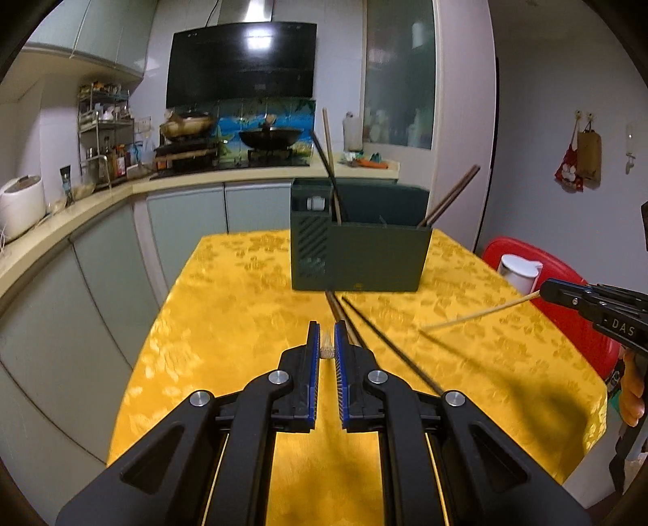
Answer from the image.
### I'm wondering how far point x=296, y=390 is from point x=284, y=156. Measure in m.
1.298 m

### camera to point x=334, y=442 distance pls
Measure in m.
0.183 m

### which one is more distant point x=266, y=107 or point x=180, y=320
point x=266, y=107

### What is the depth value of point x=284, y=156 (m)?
1.195 m

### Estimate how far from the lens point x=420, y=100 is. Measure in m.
0.779 m

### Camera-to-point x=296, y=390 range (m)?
0.071 m

